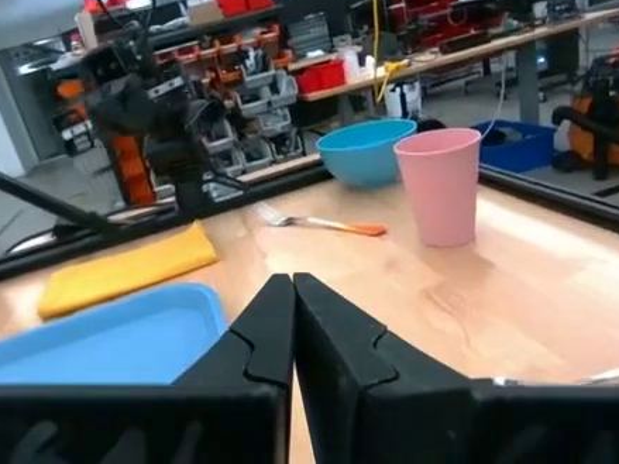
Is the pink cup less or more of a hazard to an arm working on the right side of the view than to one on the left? more
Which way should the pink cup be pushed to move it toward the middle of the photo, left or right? left
